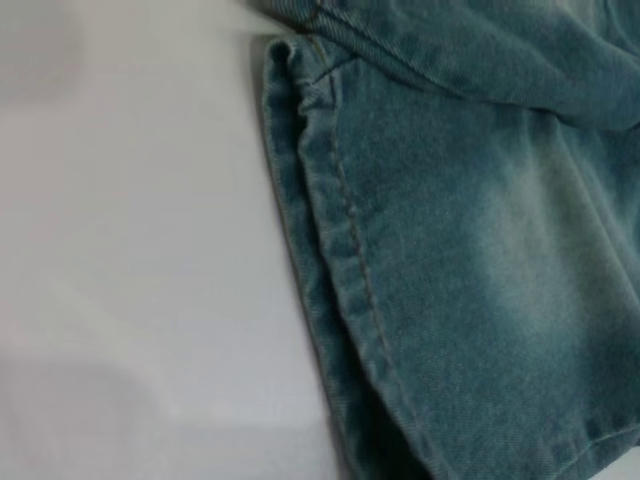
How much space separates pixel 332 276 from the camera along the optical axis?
18.5 cm

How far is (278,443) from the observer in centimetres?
16.8

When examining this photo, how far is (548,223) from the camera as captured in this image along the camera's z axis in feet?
0.902

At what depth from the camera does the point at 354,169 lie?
0.646 feet

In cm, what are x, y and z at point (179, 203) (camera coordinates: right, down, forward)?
(-3.5, -1.0, 15.8)

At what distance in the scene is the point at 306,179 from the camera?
0.181m

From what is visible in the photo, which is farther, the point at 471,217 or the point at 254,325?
the point at 471,217

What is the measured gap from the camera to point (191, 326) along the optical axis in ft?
0.510

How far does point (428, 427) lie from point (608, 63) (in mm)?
185

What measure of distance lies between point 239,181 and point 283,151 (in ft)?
0.058

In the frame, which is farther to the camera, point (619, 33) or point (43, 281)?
point (619, 33)

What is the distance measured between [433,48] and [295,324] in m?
0.107

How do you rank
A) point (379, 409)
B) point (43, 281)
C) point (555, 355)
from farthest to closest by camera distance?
point (555, 355)
point (379, 409)
point (43, 281)

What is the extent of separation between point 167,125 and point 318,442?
0.324 ft

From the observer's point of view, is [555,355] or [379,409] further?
[555,355]

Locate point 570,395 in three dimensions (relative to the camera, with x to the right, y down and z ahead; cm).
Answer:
(11.2, 6.7, 26.8)

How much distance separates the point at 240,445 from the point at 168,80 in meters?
0.098

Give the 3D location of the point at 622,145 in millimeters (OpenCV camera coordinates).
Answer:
(175, -55, 349)

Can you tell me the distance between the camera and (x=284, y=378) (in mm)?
173

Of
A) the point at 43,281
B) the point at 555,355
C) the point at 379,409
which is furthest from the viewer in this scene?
the point at 555,355

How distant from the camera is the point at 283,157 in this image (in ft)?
0.591

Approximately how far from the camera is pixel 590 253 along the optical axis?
0.950 ft

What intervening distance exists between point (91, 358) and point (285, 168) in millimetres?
76
